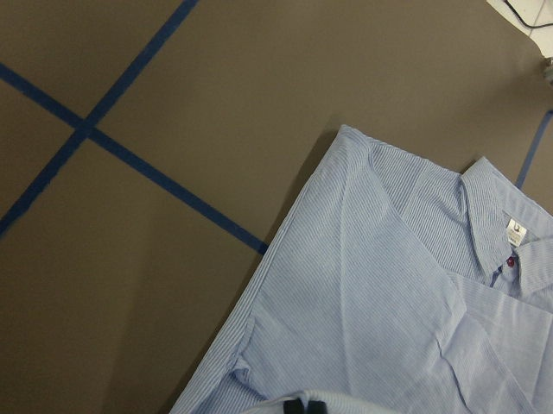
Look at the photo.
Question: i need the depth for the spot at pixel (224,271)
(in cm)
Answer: The camera is separated from the spot at pixel (224,271) by 30.8 cm.

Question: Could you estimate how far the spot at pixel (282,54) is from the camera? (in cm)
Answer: The range from the camera to the spot at pixel (282,54) is 36.2 cm.

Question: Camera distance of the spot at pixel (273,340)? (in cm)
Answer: Along the camera's viewing axis, the spot at pixel (273,340) is 30.9 cm out.

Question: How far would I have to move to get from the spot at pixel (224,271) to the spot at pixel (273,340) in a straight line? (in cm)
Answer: The distance of the spot at pixel (224,271) from the spot at pixel (273,340) is about 6.5 cm.

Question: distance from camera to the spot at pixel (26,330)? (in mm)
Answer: The distance between the lens and the spot at pixel (26,330) is 255 mm.

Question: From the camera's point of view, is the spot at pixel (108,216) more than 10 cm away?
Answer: yes

